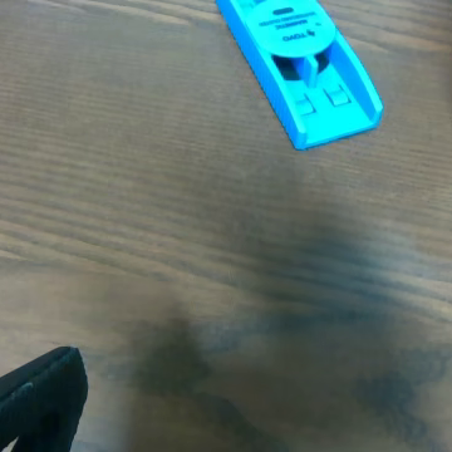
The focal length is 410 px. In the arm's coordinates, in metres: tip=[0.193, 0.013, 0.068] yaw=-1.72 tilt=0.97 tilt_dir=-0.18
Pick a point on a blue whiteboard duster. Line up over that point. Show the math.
Blue whiteboard duster: pixel (312, 75)
Spot straight below the gripper: (259, 405)
Error right in the image ≈ 0.026 m
Error up in the image ≈ 0.173 m
Image right, in the arm's axes = (cos(yaw), sin(yaw)) = (cos(-1.72), sin(-1.72)) = (-0.149, -0.989)
Image up, in the arm's axes = (-sin(yaw), cos(yaw)) = (0.989, -0.149)
Move = error right × image right + error up × image up = 0.026 × (-0.149, -0.989) + 0.173 × (0.989, -0.149) = (0.167, -0.051) m
New position = tip + move = (0.193, 0.013) + (0.167, -0.051) = (0.360, -0.038) m
Distance to move = √(0.167² + (-0.051)²) = 0.175 m
Already lined up (within 0.02 m)? 0.175 ≥ 0.02, so no
